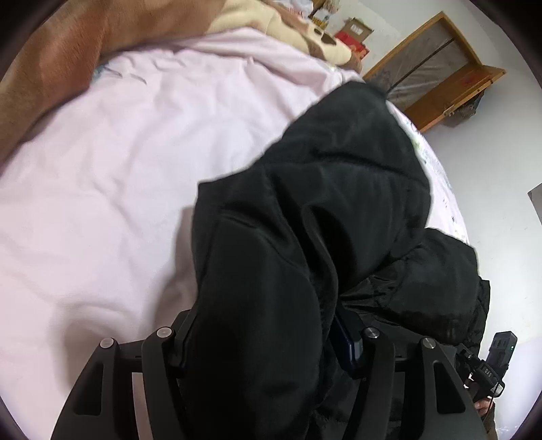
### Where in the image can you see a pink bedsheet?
x=119, y=175

